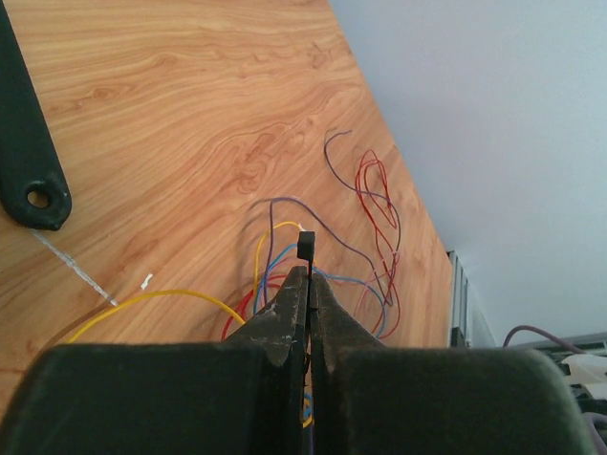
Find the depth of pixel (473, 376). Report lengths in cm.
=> about 3 centimeters
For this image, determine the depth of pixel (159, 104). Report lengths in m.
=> about 0.22 meters
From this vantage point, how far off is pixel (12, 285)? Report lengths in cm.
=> about 14 centimeters
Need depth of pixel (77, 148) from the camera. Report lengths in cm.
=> about 17 centimeters
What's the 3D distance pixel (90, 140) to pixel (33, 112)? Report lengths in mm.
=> about 28 millimeters
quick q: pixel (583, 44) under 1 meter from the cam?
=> yes
